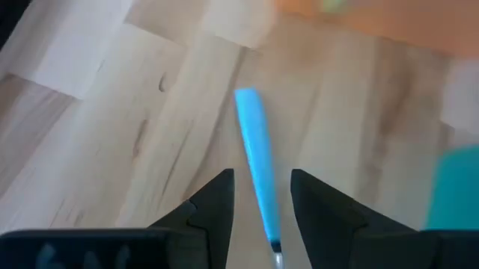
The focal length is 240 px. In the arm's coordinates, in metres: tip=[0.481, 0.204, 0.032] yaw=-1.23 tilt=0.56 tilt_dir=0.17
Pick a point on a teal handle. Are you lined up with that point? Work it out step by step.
Teal handle: pixel (257, 186)
Going straight down, the gripper lands at: (254, 181)
Offset right in the picture ≈ 0.002 m
Offset up in the picture ≈ -0.003 m
Picture right, in the arm's axes = (cos(yaw), sin(yaw)) = (cos(-1.23), sin(-1.23)) = (0.334, -0.942)
Picture up, in the arm's axes = (-sin(yaw), cos(yaw)) = (0.942, 0.334)
Move = offset right × picture right + offset up × picture up = 0.002 × (0.334, -0.942) + (-0.003) × (0.942, 0.334) = (-0.002, -0.003) m
Goal = tip + move = (0.481, 0.204) + (-0.002, -0.003) = (0.479, 0.201) m
Length of the move = √((-0.002)² + (-0.003)²) = 0.004 m
Lined up (within 0.02 m)? 0.004 < 0.02, so yes
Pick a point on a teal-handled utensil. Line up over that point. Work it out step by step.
Teal-handled utensil: pixel (253, 149)
Going straight down, the gripper lands at: (254, 181)
Offset right in the picture ≈ -0.001 m
Offset up in the picture ≈ 0.018 m
Picture right, in the arm's axes = (cos(yaw), sin(yaw)) = (cos(-1.23), sin(-1.23)) = (0.334, -0.942)
Picture up, in the arm's axes = (-sin(yaw), cos(yaw)) = (0.942, 0.334)
Move = offset right × picture right + offset up × picture up = -0.001 × (0.334, -0.942) + 0.018 × (0.942, 0.334) = (0.017, 0.007) m
Goal = tip + move = (0.481, 0.204) + (0.017, 0.007) = (0.498, 0.211) m
Length of the move = √(0.017² + 0.007²) = 0.018 m
Lined up to begin with (within 0.02 m)? 0.018 < 0.02, so yes
